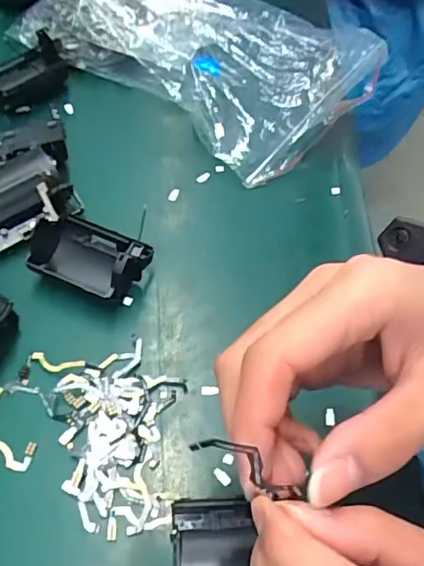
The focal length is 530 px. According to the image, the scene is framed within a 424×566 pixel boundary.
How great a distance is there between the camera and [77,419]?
30.9cm

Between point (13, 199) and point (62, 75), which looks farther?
point (62, 75)

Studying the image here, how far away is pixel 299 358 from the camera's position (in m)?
0.17

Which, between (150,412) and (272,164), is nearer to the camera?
(150,412)

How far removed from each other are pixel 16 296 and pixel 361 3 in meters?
0.65

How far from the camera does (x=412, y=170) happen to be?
1.57 m

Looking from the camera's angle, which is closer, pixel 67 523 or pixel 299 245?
pixel 67 523

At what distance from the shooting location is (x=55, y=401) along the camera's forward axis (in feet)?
1.04

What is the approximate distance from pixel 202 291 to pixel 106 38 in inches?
9.79

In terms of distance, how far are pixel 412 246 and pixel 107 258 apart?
19.6 centimetres

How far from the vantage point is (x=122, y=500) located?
11.25 inches

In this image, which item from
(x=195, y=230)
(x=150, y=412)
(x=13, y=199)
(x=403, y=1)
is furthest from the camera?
(x=403, y=1)

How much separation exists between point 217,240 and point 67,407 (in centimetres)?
16.7

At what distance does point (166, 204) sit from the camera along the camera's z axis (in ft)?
1.36

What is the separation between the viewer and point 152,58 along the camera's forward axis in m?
0.45

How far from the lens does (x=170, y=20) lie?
0.50 meters

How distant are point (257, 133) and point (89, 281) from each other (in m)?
0.17

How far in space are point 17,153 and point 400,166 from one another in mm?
1356

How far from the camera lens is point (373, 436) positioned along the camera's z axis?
164 millimetres

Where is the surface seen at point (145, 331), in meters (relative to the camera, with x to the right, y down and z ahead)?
(-0.045, 0.033, 0.349)

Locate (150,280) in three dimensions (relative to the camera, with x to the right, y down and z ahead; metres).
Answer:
(-0.044, 0.000, 0.375)

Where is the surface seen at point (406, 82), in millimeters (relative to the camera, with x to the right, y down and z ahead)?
(291, -296, 853)

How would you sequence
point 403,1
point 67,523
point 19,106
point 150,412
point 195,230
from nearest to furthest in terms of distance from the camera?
point 67,523 → point 150,412 → point 195,230 → point 19,106 → point 403,1
